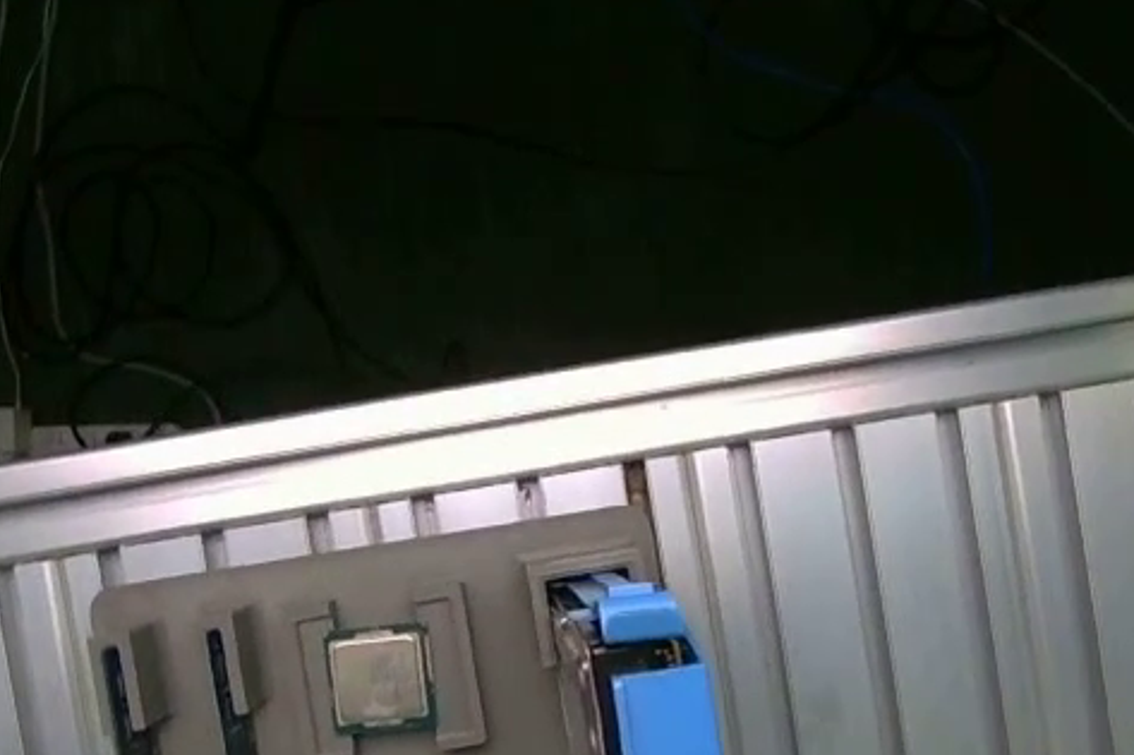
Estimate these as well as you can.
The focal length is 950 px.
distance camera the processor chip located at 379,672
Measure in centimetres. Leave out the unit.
33.4

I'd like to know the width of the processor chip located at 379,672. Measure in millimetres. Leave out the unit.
34

